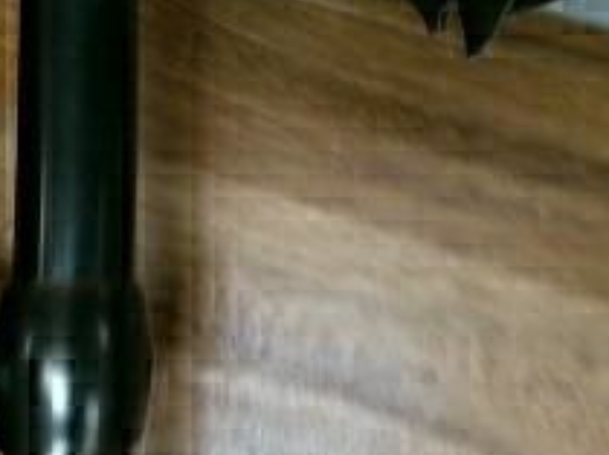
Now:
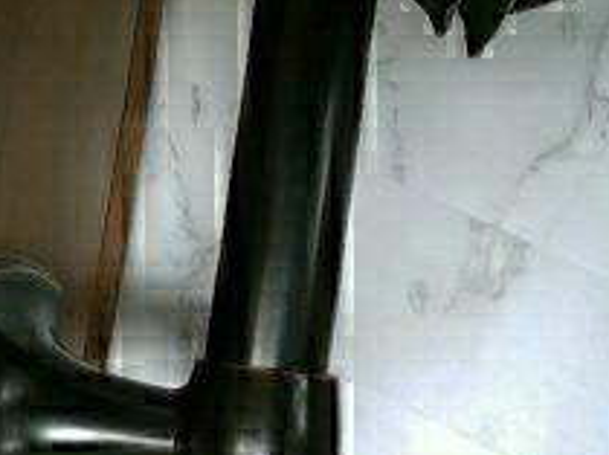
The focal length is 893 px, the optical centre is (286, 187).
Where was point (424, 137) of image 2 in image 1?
out of view
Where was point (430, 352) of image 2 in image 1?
out of view
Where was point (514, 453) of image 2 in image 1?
out of view
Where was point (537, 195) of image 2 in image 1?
out of view
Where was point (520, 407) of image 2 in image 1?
out of view
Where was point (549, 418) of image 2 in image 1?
out of view
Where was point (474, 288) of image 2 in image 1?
out of view
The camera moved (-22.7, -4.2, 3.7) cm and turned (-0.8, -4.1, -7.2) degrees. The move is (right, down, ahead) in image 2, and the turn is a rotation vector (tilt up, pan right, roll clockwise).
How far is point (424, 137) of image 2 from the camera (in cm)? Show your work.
In image 1: out of view, so can't triangulate
Estimated depth ≈ 22.7 cm
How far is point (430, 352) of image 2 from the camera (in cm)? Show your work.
In image 1: out of view, so can't triangulate
Estimated depth ≈ 22.1 cm
